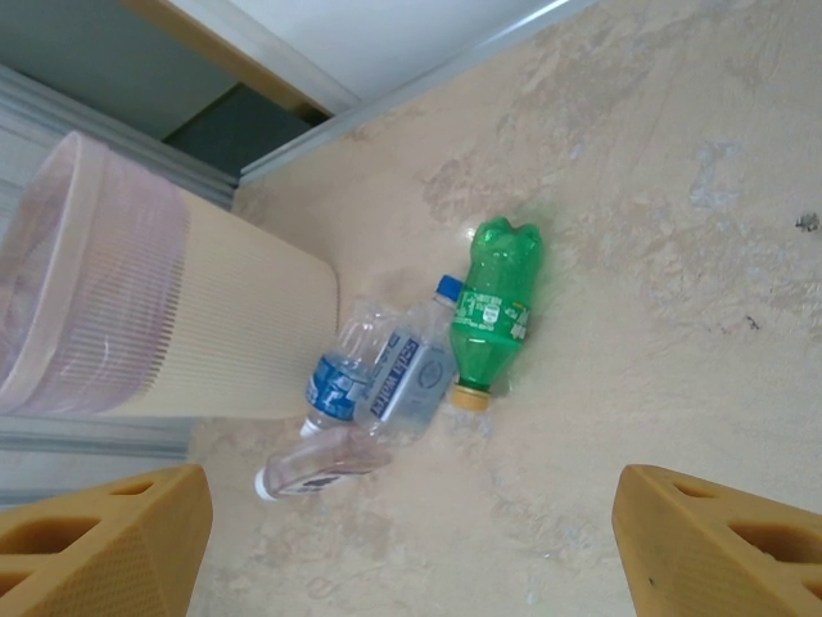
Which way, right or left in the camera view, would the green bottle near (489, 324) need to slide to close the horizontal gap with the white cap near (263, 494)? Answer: Left
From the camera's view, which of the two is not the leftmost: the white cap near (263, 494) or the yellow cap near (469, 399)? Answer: The yellow cap
